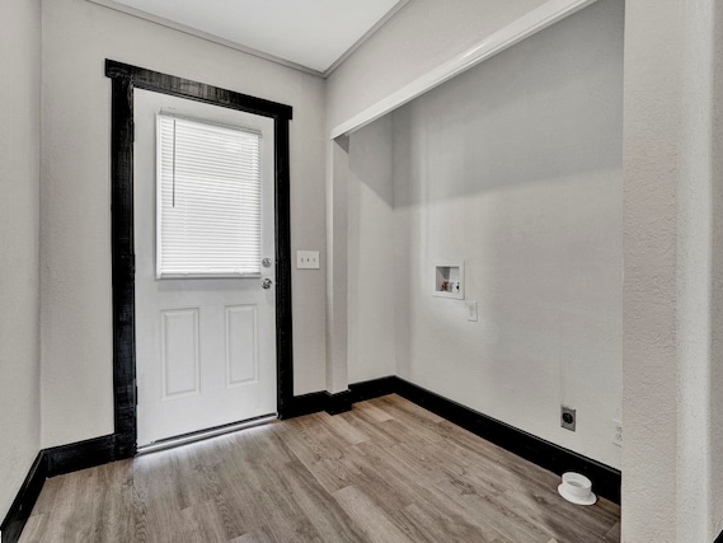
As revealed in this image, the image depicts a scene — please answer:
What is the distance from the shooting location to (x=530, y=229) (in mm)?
2025

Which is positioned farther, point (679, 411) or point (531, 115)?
point (531, 115)

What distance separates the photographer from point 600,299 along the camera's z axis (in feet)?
5.65

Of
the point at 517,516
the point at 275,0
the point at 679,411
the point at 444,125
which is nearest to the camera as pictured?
the point at 679,411

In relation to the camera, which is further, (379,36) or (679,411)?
(379,36)

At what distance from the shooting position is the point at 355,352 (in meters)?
2.94

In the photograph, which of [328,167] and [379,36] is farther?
[328,167]

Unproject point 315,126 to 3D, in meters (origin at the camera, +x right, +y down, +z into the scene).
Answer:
(-0.33, -1.06, 2.72)

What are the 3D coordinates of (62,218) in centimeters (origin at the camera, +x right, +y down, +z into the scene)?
(-152, -27, 193)

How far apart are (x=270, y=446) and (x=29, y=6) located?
2.47 m

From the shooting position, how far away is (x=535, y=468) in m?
1.93

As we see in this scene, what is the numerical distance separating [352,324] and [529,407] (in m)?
1.37

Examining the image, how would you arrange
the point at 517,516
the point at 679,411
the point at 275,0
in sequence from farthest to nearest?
1. the point at 275,0
2. the point at 517,516
3. the point at 679,411

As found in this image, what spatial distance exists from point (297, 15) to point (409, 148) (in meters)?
1.20

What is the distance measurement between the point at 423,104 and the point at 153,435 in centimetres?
282

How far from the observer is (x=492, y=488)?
1763 mm

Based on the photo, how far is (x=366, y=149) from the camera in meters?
2.96

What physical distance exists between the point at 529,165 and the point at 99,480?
2.76 metres

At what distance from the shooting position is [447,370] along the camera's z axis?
2.58 metres

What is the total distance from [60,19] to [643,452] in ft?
9.99

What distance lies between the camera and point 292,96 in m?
2.63

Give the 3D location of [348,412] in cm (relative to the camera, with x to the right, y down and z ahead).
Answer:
(-9, 102, 271)

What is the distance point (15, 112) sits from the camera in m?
1.52
